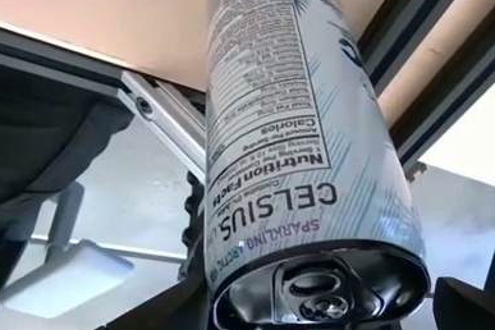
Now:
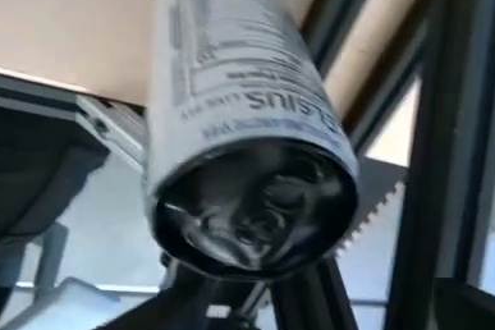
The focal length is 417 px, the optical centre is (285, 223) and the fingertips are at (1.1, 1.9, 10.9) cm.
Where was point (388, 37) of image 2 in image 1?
[465, 37]
